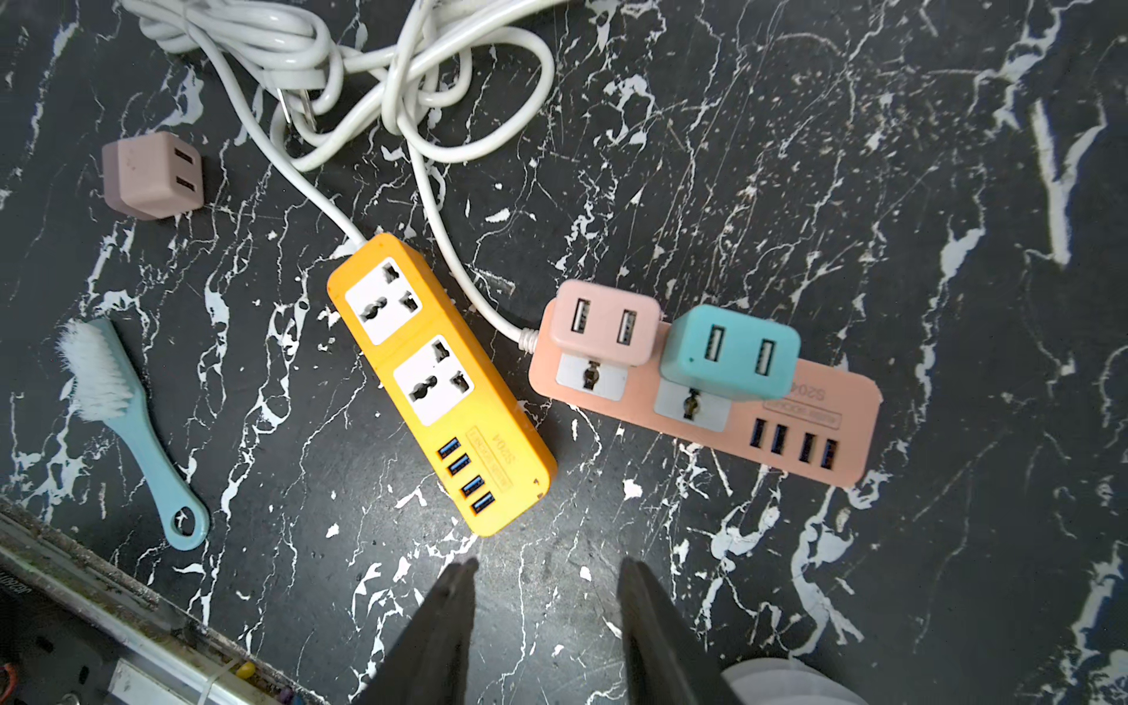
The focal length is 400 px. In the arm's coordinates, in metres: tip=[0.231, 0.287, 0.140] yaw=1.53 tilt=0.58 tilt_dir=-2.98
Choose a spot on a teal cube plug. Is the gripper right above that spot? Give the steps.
Teal cube plug: pixel (730, 353)
Spot straight below the gripper: (581, 477)
Gap right in the image ~ 0.059 m
Gap up in the image ~ 0.056 m
Image right, in the arm's axes = (cos(yaw), sin(yaw)) = (cos(1.53), sin(1.53)) = (0.041, 0.999)
Image up, in the arm's axes = (-sin(yaw), cos(yaw)) = (-0.999, 0.041)
Move = gap right * image right + gap up * image up = 0.059 * (0.041, 0.999) + 0.056 * (-0.999, 0.041) = (-0.054, 0.061) m
New position = tip + move = (0.231, 0.287) + (-0.054, 0.061) = (0.177, 0.348) m
Length of the move = sqrt((-0.054)**2 + 0.061**2) = 0.081 m
Lined up (within 0.02 m)? 0.081 >= 0.02, so no
